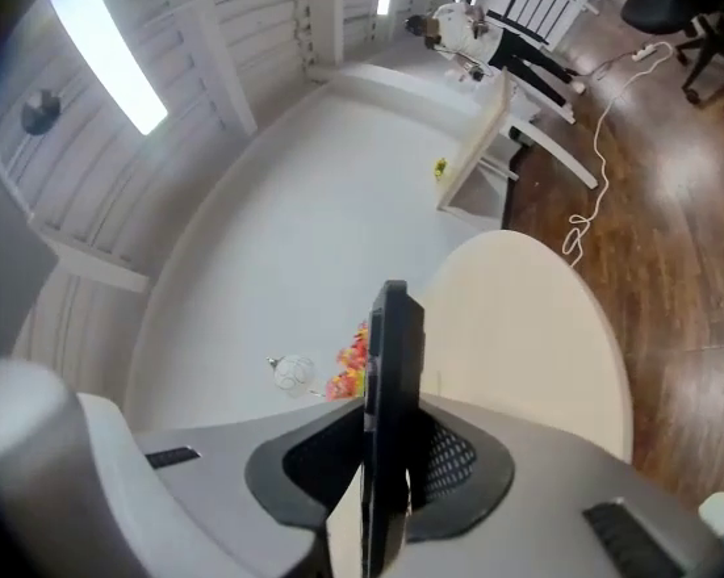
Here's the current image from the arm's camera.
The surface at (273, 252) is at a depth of 1.49 metres.
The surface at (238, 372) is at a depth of 1.30 metres.
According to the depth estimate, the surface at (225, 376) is 1.29 metres from the camera.
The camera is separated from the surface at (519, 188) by 1.61 metres.
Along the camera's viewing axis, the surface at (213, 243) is 1.49 metres out.
